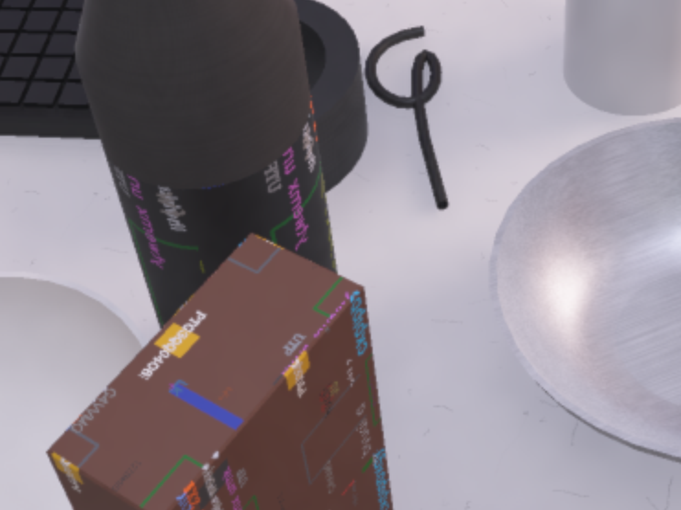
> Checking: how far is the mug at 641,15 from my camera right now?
24.9 inches
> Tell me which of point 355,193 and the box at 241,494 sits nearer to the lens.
The box at 241,494
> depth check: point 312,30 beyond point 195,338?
Yes
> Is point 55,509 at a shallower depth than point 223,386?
No
